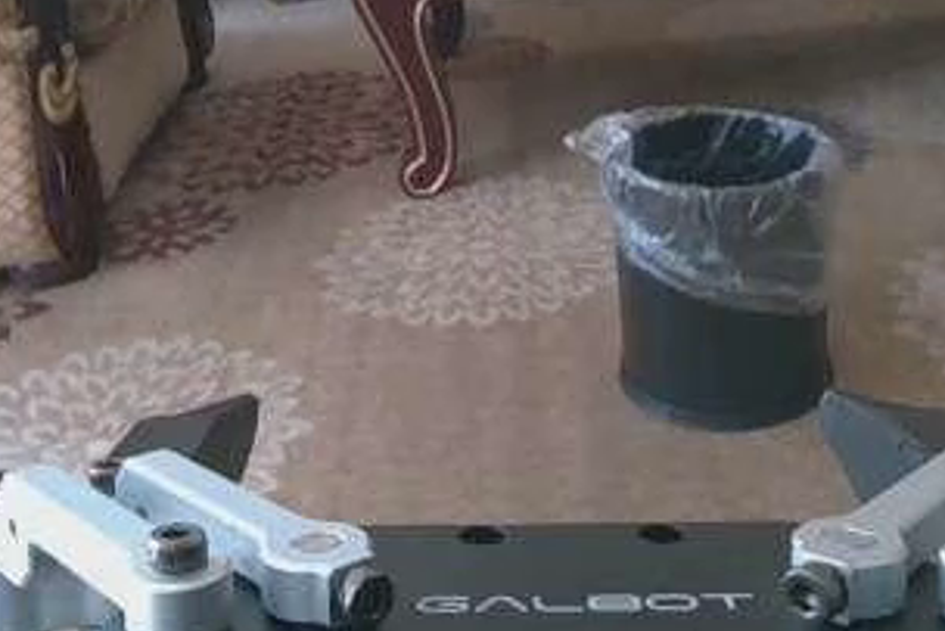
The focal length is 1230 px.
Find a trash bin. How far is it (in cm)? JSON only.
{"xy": [741, 337], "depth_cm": 119.4}
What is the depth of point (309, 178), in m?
1.971
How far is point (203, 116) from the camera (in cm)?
232.3
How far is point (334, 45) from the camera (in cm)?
266.5
